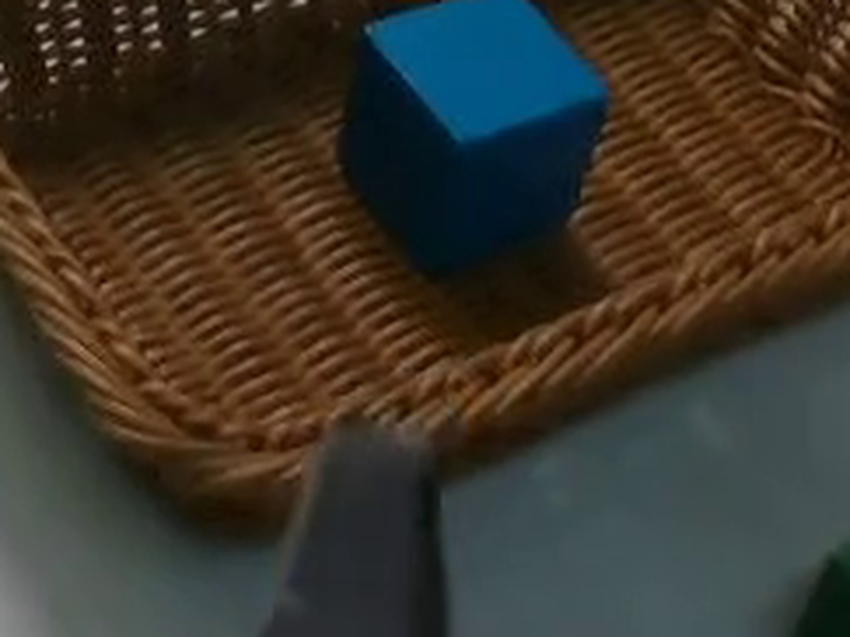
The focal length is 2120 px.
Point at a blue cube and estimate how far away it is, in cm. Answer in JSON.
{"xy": [470, 120], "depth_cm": 54.7}
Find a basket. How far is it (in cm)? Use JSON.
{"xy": [120, 61], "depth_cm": 60.9}
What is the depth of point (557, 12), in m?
0.671
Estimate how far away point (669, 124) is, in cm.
63.8
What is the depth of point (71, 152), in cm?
59.7
